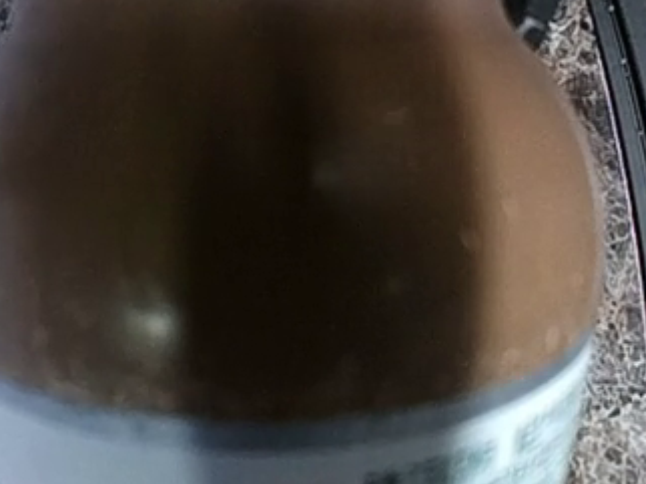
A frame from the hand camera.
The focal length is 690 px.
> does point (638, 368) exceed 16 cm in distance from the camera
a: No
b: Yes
b
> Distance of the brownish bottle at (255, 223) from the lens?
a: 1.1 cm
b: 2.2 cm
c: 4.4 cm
c
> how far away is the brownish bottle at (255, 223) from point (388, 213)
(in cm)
0.9 cm
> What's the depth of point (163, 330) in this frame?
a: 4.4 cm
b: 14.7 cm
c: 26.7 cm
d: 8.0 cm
a
